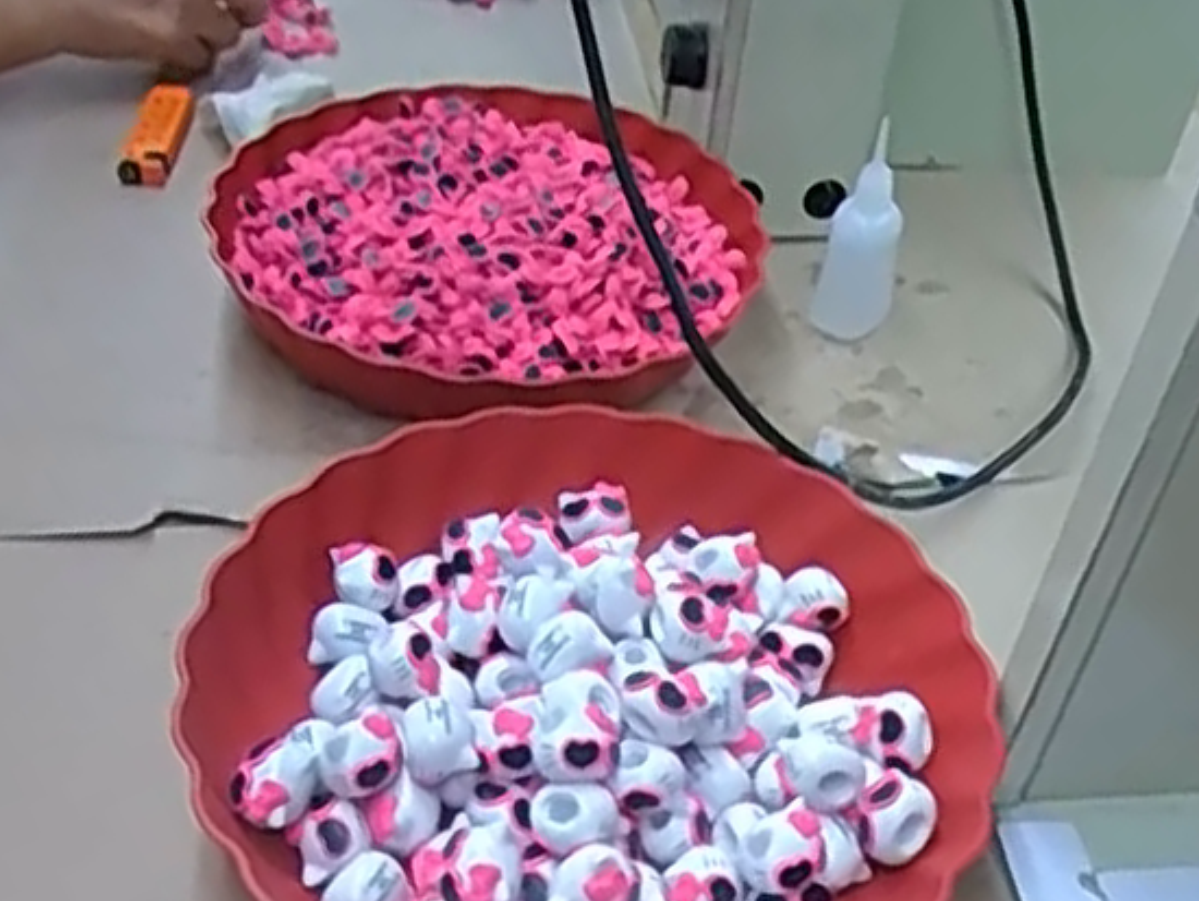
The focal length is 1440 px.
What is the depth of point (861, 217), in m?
0.649
